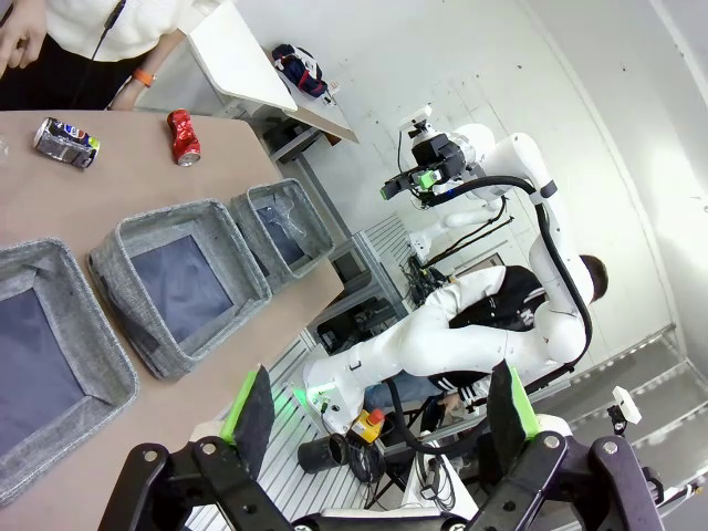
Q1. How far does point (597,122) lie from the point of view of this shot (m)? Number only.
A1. 2.75

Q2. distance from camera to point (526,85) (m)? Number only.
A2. 2.89

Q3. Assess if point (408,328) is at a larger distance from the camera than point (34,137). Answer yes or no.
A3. yes

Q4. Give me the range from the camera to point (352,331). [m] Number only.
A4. 2.52

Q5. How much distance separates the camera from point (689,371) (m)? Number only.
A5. 2.52

